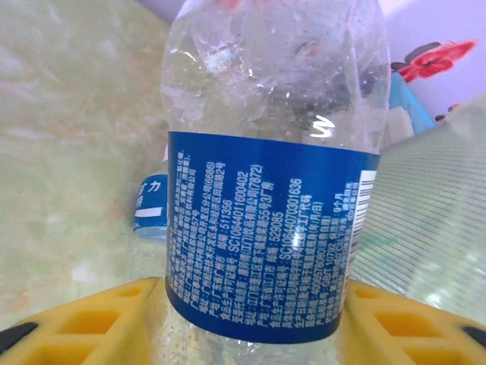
the blue label near [267, 214] camera depth = 5.9 centimetres
true width of the blue label near [267, 214] = 4.3 centimetres
the bottle near [276, 87] depth estimate = 6.7 centimetres
